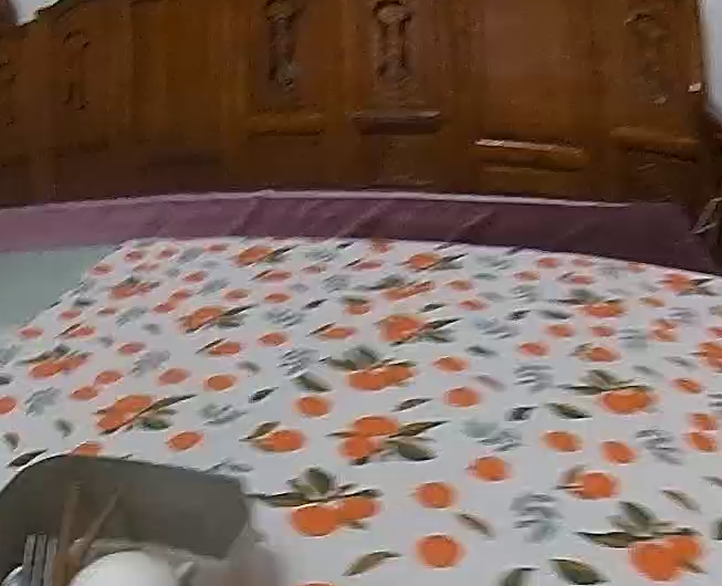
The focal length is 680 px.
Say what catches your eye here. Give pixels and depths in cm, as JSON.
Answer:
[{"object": "cloth", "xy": [627, 513], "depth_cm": 32.6}]

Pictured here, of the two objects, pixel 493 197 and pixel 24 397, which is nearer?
pixel 24 397

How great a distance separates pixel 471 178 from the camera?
1276 millimetres

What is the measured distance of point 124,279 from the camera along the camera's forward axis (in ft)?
2.129

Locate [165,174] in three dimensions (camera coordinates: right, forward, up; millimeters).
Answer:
(-404, 1416, 268)

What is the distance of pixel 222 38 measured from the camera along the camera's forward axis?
1346 mm

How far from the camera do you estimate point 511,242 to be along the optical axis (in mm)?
1021

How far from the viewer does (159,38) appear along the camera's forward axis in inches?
54.11

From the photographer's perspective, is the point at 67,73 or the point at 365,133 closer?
the point at 365,133

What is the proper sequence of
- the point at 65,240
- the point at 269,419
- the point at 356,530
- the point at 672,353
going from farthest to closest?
the point at 65,240 → the point at 672,353 → the point at 269,419 → the point at 356,530

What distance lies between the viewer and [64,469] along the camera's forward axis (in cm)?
29.1

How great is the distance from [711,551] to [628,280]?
0.346 m

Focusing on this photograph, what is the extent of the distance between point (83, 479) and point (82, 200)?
1.282 meters

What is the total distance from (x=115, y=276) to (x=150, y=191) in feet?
2.706

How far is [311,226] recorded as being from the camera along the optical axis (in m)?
1.112

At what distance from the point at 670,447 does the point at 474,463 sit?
0.416 feet

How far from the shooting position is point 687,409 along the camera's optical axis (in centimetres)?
41.4

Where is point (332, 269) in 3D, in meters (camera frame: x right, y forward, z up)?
(-0.026, 0.636, 0.022)
